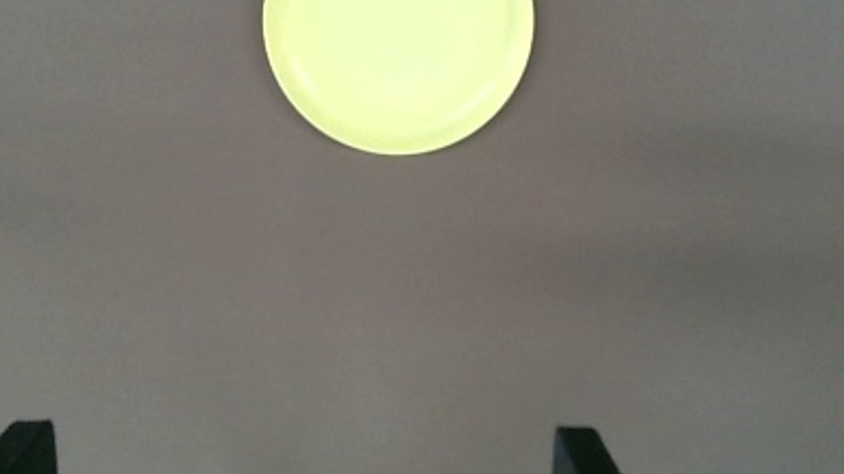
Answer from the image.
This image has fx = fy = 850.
Q: Looking down the gripper's axis, how far ahead of the tips is the yellow plate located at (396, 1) in cm? No need to be exact.
A: about 43 centimeters
Q: Would you say the yellow plate is left or right of the gripper?
A: right
